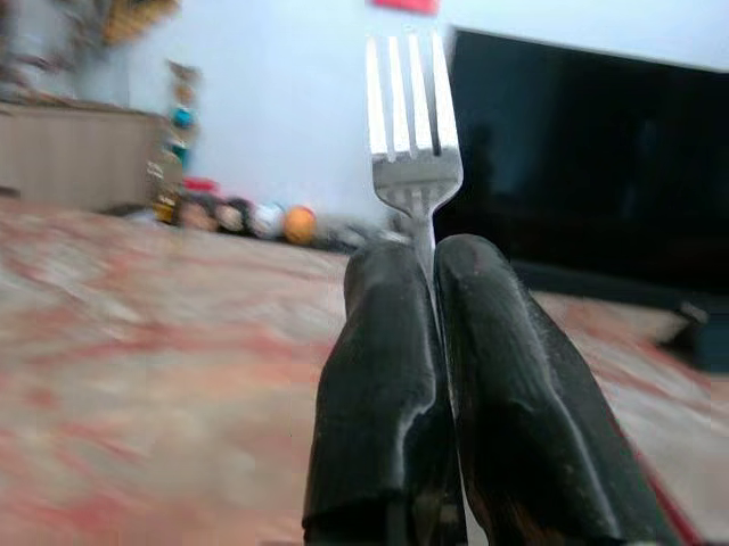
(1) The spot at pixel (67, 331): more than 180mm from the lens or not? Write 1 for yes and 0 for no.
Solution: 1
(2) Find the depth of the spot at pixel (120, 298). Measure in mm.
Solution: 517mm
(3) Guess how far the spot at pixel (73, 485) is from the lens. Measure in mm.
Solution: 269mm
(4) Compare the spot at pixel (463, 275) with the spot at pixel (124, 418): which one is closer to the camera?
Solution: the spot at pixel (463, 275)
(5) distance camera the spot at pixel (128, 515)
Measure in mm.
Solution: 255mm
